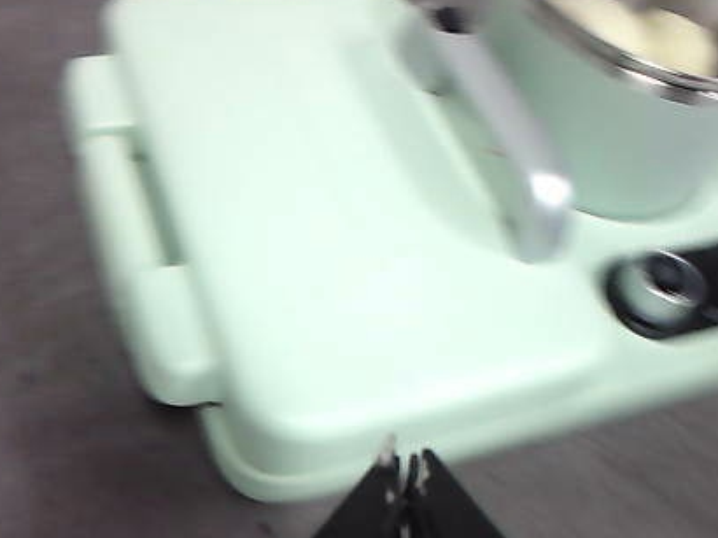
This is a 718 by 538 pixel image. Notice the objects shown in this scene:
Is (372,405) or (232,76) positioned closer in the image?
(372,405)

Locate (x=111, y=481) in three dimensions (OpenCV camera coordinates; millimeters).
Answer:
(-103, 89, 338)

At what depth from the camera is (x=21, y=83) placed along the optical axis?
46.8 centimetres

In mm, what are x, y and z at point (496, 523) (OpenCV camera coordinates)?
(63, 116, 357)

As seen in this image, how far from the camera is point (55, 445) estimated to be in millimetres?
343

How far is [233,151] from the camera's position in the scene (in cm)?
34.7

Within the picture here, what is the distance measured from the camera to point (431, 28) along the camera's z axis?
0.370m

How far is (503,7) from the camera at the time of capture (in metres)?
0.395

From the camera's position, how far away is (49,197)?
422 mm

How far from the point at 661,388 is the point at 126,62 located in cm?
28.5

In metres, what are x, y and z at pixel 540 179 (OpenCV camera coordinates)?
(0.074, -0.036, 0.320)

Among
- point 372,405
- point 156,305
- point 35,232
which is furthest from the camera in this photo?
point 35,232

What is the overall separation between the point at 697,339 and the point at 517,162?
0.432 ft

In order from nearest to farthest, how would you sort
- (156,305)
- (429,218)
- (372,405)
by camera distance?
(372,405) < (156,305) < (429,218)

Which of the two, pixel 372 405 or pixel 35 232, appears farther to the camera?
pixel 35 232

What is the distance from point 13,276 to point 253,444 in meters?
0.174

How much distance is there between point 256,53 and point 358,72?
0.050 meters

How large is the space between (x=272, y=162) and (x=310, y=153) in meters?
0.018

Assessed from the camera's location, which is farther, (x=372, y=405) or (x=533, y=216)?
(x=533, y=216)

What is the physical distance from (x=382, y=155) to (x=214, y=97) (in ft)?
0.262

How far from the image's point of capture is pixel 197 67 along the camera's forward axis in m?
0.375

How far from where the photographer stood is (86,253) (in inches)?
15.99

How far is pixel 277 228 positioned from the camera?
32.4 centimetres
